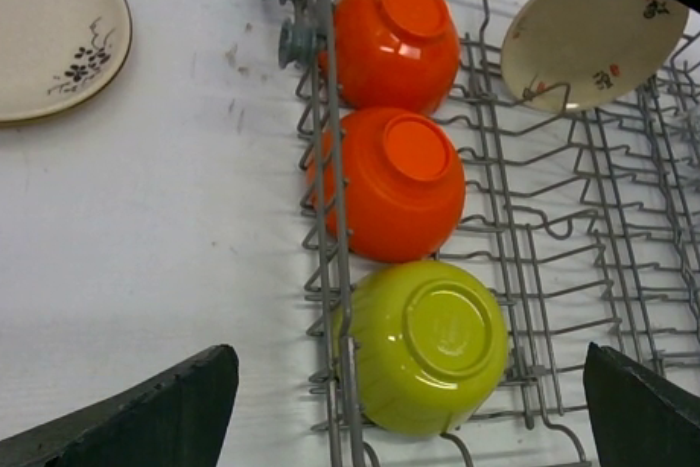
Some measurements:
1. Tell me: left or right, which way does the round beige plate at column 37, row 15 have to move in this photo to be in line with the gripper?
Right.
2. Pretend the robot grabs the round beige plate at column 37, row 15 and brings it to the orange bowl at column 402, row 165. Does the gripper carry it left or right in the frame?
Right.
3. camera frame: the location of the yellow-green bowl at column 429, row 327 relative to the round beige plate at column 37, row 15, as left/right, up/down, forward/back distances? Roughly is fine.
Right: 24 cm, down: 19 cm, back: 2 cm.
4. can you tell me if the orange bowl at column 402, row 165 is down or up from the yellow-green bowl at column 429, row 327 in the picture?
Up.
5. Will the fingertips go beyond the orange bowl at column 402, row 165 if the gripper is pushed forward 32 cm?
Yes.
